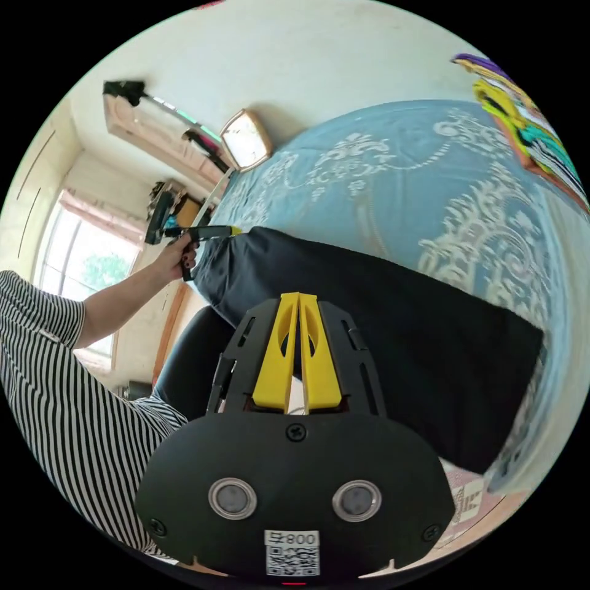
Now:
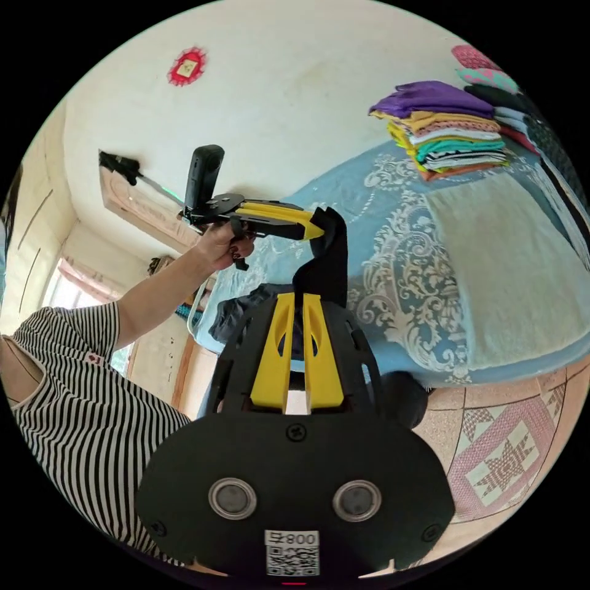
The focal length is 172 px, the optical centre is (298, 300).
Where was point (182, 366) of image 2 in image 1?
[177, 296]
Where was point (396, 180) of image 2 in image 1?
[482, 144]
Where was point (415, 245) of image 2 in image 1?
[510, 253]
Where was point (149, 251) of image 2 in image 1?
[154, 174]
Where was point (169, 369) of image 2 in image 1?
[164, 298]
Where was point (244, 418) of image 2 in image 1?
on the gripper
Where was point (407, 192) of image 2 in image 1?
[499, 165]
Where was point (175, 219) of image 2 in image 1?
[181, 140]
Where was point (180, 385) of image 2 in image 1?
[173, 315]
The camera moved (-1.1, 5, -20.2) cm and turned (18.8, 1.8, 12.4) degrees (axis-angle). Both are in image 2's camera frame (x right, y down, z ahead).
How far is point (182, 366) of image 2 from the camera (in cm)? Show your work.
In image 1: (177, 296)
Lens distortion: too large to triangulate
Depth ≈ 280.8 cm
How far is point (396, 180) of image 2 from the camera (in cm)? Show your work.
In image 1: (482, 144)
Lens distortion: too large to triangulate
Depth ≈ 46.6 cm
